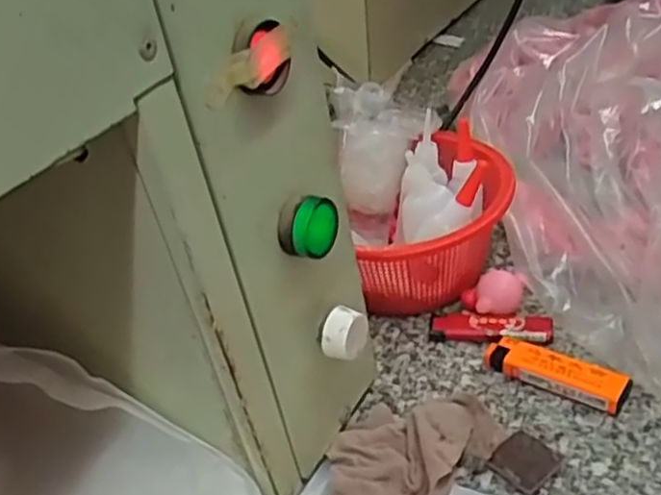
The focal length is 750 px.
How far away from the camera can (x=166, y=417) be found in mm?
368

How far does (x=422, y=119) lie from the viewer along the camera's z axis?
50.8 centimetres

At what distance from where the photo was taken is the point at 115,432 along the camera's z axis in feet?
1.32

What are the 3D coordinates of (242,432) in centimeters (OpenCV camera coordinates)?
(-4.0, 8.4, 34.2)

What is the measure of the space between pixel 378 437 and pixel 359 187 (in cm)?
18.3

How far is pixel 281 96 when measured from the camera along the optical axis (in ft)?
1.01

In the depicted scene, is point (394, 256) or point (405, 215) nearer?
point (394, 256)

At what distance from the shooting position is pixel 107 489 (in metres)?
0.37

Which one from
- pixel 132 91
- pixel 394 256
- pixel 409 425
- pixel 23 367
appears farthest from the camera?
pixel 394 256

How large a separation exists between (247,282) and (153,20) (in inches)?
4.62

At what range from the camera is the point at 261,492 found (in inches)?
14.34

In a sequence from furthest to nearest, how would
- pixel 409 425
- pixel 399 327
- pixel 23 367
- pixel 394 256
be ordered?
pixel 399 327 > pixel 394 256 > pixel 409 425 > pixel 23 367

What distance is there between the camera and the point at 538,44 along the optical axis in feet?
2.20

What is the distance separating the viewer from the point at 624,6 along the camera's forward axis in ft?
2.35

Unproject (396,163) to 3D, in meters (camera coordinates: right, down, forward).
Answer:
(0.045, -0.057, 0.506)

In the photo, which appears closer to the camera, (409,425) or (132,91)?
(132,91)

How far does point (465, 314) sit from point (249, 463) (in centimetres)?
18.6

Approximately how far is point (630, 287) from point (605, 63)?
22.9cm

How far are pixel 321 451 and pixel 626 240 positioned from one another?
228 mm

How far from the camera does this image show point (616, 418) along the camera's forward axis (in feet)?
1.31

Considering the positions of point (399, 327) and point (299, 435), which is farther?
point (399, 327)

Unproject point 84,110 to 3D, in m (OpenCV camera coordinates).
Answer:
(-0.074, -0.041, 0.227)

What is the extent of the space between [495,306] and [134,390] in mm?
225
